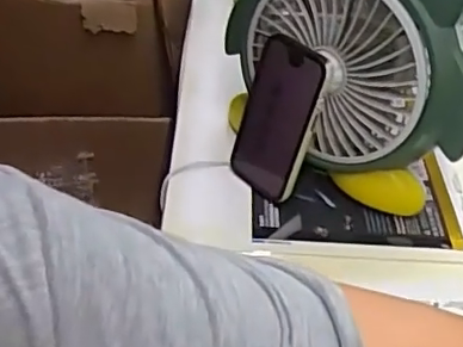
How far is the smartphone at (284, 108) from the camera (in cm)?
62.4
